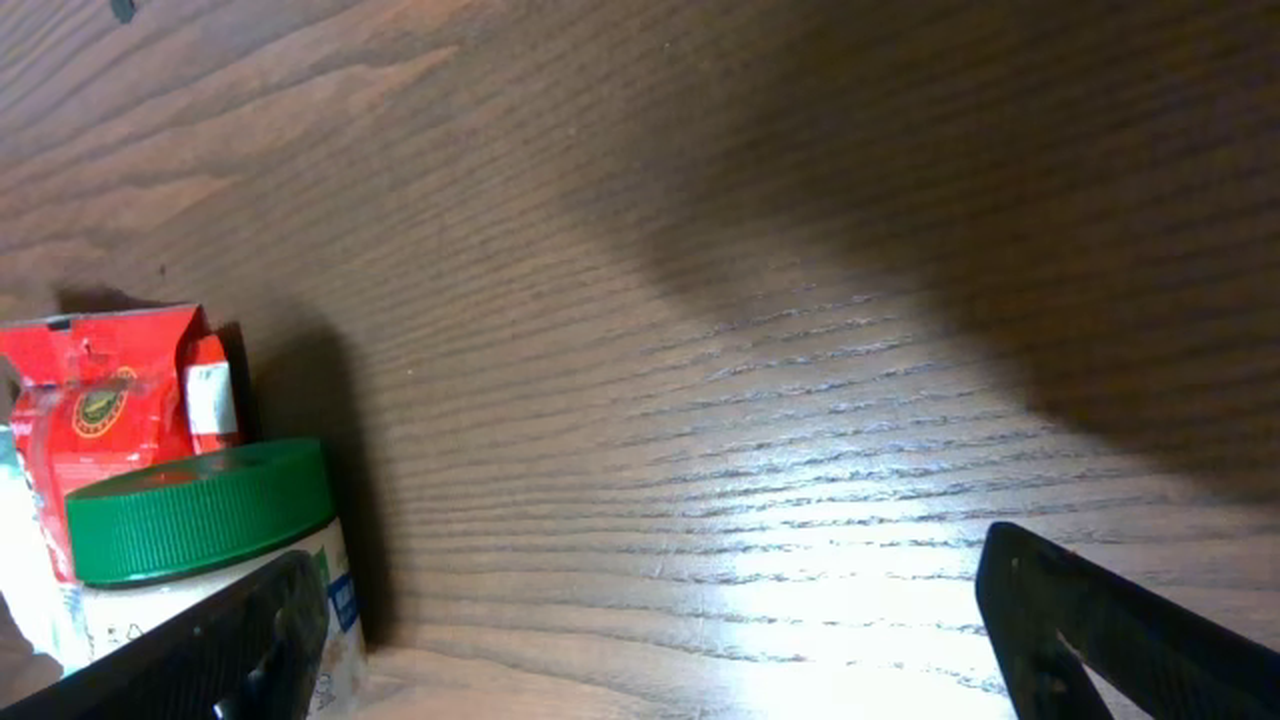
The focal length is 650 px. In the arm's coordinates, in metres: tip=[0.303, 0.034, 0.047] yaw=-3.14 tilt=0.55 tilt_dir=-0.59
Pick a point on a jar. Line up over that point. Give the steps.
Jar: pixel (185, 523)
Going straight down, the gripper lands at: (755, 478)
Offset right in the picture ≈ -0.136 m
Offset up in the picture ≈ -0.019 m
Picture right, in the arm's axes = (cos(yaw), sin(yaw)) = (cos(-3.14), sin(-3.14)) = (-1.000, -0.002)
Picture up, in the arm's axes = (-sin(yaw), cos(yaw)) = (0.002, -1.000)
Move = offset right · picture right + offset up · picture up = -0.136 · (-1.000, -0.002) + (-0.019) · (0.002, -1.000) = (0.136, 0.019) m
New position = tip + move = (0.303, 0.034) + (0.136, 0.019) = (0.439, 0.053) m
Length of the move = √(0.136² + 0.019²) = 0.137 m
Lined up before moving (within 0.02 m)? 0.137 ≥ 0.02, so no
